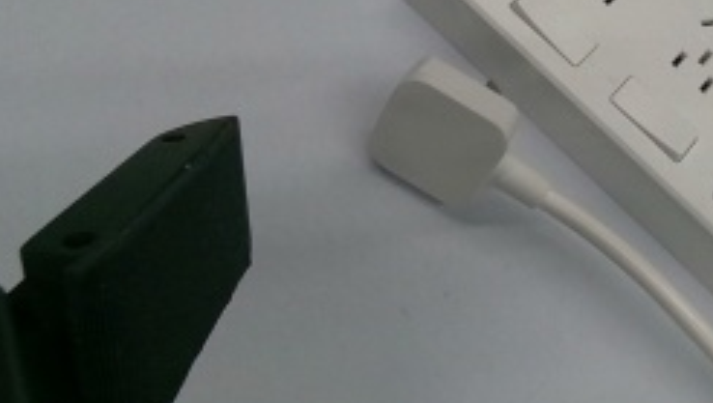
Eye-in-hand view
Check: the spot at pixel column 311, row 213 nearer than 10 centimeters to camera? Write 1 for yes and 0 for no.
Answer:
0
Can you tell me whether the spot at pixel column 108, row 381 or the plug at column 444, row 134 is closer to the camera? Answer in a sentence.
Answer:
That's the spot at pixel column 108, row 381.
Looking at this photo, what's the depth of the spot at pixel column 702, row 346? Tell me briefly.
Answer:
17.5 centimeters from the camera.
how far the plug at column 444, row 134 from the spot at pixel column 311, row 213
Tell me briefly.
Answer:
~4.7 centimeters
